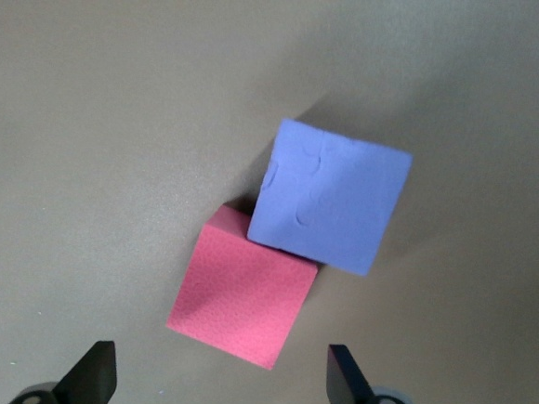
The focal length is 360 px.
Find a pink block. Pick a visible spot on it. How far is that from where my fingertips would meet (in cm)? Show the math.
Where the fingertips would meet: at (221, 363), depth ≈ 16.4 cm
Pink block: at (244, 290), depth ≈ 17.8 cm
Ahead = object depth − fingertip depth = 17.8 − 16.4 = 1.4 cm
Right of the fingertips ≈ 1.0 cm
Down from the fingertips ≈ -3.1 cm
Distance = √(ahead² + right² + down²) = √(1.4² + 1.0² + (-3.1)²) = 3.5 cm
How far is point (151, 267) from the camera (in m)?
0.244
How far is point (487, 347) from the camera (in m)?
0.233
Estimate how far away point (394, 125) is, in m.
0.209
